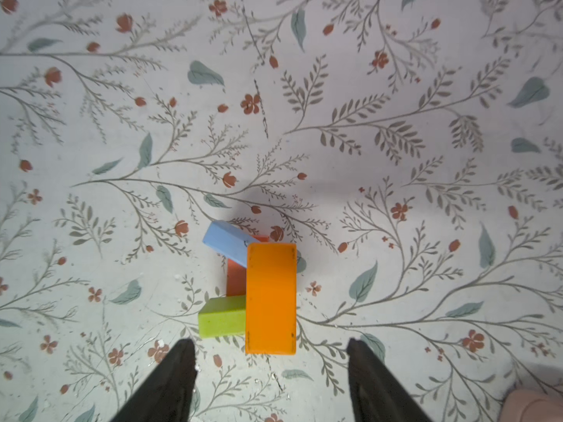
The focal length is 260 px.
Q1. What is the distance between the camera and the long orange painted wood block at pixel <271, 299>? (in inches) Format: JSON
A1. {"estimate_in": 5.9}

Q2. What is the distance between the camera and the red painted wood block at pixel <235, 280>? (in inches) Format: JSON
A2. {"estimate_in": 7.6}

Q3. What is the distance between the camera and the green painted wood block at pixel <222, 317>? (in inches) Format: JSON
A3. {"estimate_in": 6.4}

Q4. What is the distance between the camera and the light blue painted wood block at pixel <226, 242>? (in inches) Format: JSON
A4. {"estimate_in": 6.5}

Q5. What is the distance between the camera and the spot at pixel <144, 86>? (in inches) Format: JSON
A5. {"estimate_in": 8.3}

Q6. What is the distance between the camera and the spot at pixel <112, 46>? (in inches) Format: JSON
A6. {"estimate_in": 8.3}

